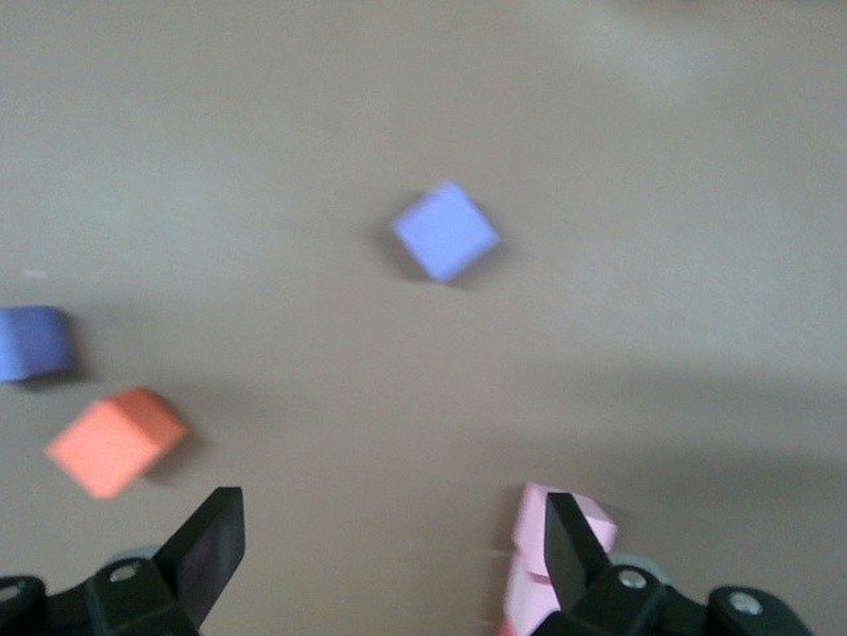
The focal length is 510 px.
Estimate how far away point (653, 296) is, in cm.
49.0
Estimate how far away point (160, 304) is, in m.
0.471
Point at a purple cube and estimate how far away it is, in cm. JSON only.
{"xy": [33, 343], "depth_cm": 44.0}
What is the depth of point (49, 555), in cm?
47.9
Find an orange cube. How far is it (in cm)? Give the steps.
Pixel: (118, 441)
Edge pixels: (87, 408), (146, 471)
Apparent span = √((146 - 87)² + (471 - 408)²) = 86 px
Real span ≈ 7.0 cm
Distance = focal length × real span / apparent span = 510 × 7.0 / 86 = 41.5 cm
